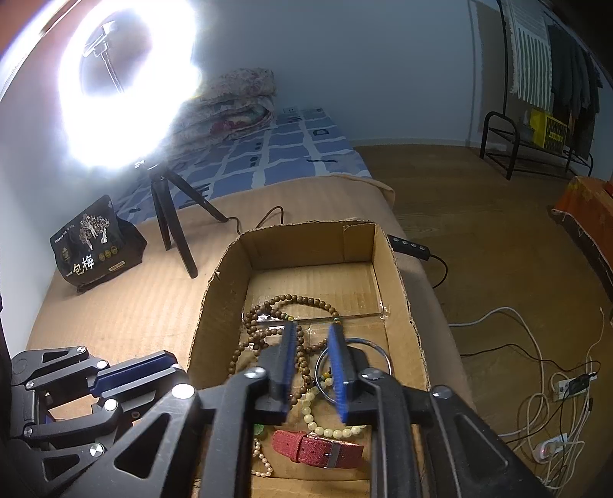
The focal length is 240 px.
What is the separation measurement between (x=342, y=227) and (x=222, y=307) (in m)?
0.154

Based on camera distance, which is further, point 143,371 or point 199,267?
point 199,267

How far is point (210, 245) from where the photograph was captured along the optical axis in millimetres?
375

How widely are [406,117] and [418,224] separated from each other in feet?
3.315

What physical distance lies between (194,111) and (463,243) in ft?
4.004

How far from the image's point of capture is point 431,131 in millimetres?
1346

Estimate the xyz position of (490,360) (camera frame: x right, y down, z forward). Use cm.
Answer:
(47.0, 24.2, 43.6)

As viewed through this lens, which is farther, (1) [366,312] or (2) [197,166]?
(2) [197,166]

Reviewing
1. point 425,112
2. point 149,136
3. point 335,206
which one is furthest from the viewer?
point 425,112

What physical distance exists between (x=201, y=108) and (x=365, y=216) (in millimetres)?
911

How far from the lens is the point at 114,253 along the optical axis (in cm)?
34.1

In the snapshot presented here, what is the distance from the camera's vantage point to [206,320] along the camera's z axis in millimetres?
200

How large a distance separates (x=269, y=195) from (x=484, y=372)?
654mm

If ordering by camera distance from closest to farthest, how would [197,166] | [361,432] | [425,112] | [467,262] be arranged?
1. [361,432]
2. [467,262]
3. [197,166]
4. [425,112]

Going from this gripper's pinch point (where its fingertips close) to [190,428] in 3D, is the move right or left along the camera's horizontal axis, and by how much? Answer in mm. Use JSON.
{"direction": "left", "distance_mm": 38}

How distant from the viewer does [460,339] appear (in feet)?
1.639

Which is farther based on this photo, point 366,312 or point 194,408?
point 366,312

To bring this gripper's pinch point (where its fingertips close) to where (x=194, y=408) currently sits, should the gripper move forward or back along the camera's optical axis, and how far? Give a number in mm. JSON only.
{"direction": "back", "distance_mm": 68}

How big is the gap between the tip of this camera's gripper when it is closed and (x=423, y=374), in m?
0.085

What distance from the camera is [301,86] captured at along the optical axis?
3.743 ft

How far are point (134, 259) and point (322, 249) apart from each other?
0.371 metres

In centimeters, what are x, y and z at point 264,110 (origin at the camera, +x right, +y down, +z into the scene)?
(-18.8, -66.4, 83.2)

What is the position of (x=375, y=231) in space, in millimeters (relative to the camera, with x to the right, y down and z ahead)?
(73, -37, 249)

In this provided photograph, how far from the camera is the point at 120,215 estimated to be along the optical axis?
622mm

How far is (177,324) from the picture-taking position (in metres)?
0.272

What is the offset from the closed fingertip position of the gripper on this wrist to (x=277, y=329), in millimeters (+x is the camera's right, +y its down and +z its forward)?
(-33, 28, 107)

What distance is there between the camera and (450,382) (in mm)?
183
